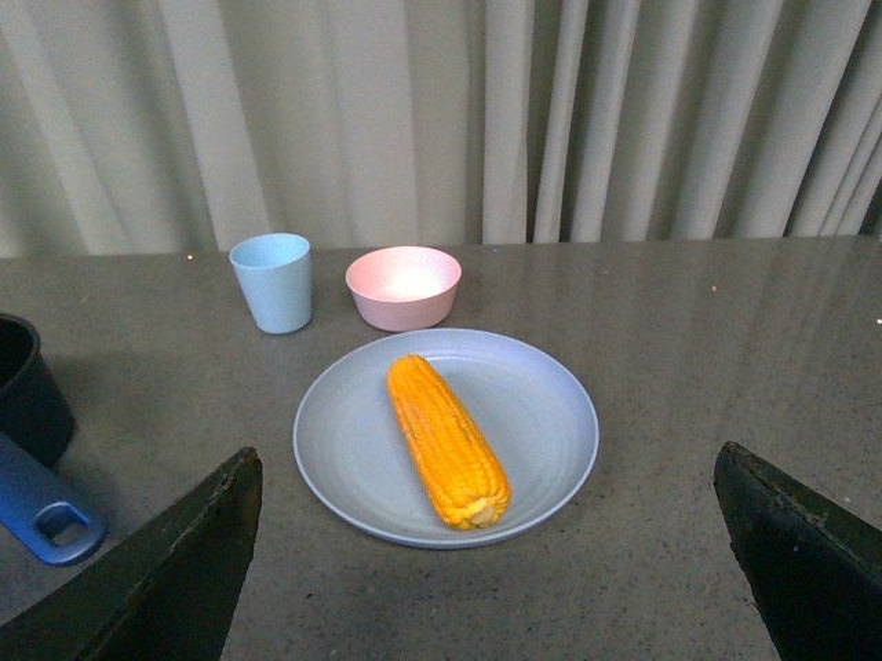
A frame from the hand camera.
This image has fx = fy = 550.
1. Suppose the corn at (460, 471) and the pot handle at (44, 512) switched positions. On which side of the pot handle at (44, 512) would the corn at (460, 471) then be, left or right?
left
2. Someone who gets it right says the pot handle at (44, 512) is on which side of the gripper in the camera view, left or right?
left
